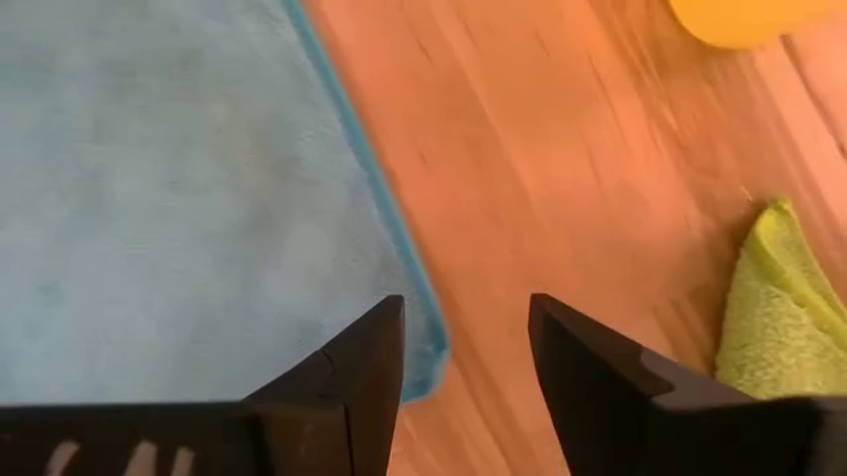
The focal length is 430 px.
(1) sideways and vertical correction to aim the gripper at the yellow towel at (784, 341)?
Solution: 0.092 m to the right and 0.016 m down
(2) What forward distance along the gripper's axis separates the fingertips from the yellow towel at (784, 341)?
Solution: 0.010 m
